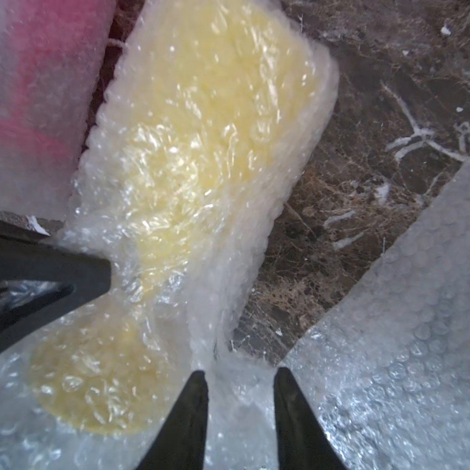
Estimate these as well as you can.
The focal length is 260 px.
[INFO] L/R of the bubble wrap tube located at (x=2, y=64) w.r.t. gripper: left
[INFO] gripper tip distance to the bubble wrap sheet located at (x=456, y=366): 6 in
[INFO] up/down move to align with the bubble wrap tube located at (x=2, y=64) (tool frame): up by 4 in
[INFO] the bubble wrap tube located at (x=2, y=64) ahead of fingertips along the gripper's pointing direction: 4 in
